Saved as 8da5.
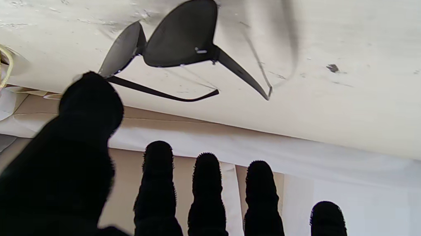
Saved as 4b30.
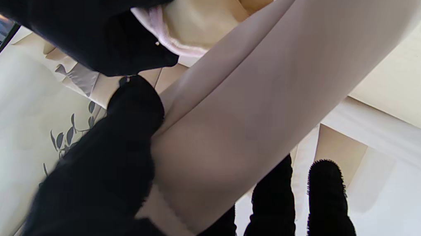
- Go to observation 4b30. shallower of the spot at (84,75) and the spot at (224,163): The spot at (224,163)
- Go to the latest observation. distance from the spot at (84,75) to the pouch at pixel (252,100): 77.8 centimeters
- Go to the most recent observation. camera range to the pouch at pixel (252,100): 10.3 centimeters
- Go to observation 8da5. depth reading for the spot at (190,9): 15.5 centimeters
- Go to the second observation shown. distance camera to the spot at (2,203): 66.6 centimeters
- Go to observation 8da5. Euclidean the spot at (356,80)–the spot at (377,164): 27.9 centimeters
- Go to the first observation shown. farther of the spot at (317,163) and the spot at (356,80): The spot at (317,163)
